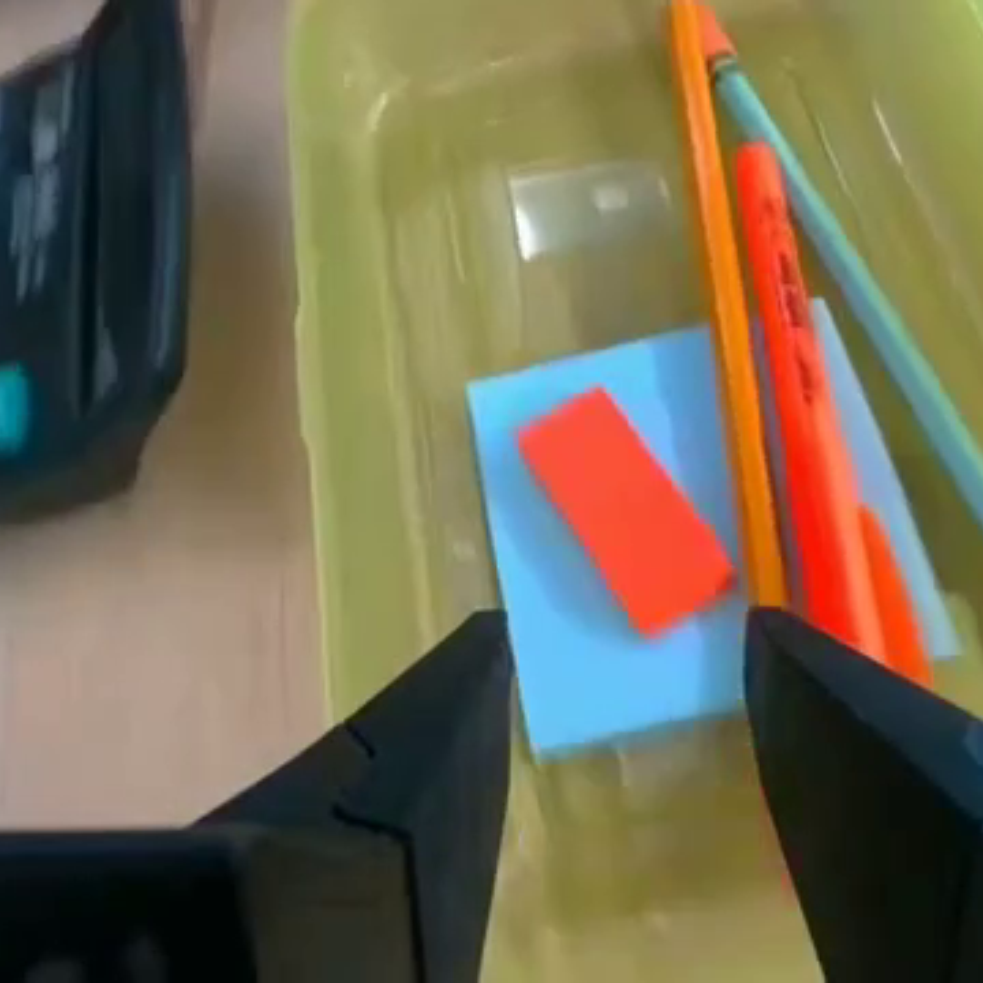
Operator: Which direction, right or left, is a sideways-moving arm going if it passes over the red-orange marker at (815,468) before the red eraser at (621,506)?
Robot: Left.
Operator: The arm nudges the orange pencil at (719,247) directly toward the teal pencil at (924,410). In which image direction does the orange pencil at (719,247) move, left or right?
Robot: Right.
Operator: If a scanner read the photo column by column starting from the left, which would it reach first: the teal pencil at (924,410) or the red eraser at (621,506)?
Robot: The red eraser.
